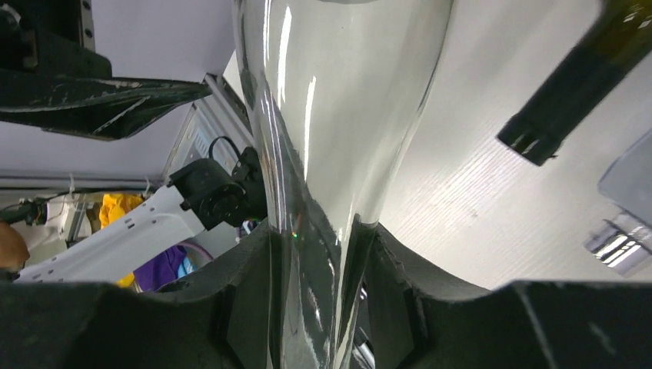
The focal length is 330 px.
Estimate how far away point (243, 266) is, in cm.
8.9
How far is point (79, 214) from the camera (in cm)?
118.1
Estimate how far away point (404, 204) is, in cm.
39.2
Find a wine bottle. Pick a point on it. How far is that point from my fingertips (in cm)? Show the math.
Where the fingertips would meet: pixel (320, 223), depth ≈ 15.0 cm
Wine bottle: pixel (614, 46), depth ≈ 15.4 cm
Ahead = object depth - fingertip depth = 15.4 - 15.0 = 0.4 cm
Right of the fingertips ≈ 13.7 cm
Down from the fingertips ≈ -8.2 cm
Distance = sqrt(ahead^2 + right^2 + down^2) = sqrt(0.4^2 + 13.7^2 + (-8.2)^2) = 16.0 cm
